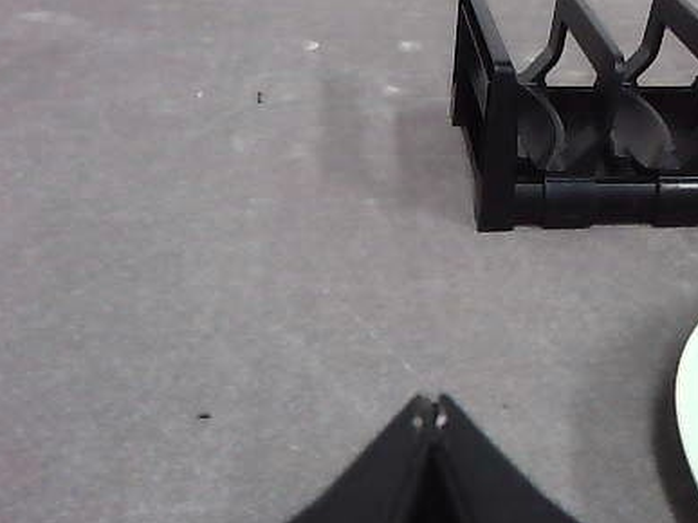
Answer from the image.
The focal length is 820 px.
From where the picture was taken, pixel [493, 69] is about 327 millimeters away.
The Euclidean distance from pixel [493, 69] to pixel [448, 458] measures 249 millimeters.
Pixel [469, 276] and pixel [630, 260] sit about 72 millimeters from each other.
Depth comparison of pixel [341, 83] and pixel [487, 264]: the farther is pixel [341, 83].
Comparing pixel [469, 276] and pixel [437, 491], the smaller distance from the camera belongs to pixel [437, 491].
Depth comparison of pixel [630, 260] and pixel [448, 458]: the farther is pixel [630, 260].
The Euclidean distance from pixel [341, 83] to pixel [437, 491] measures 404 millimeters.
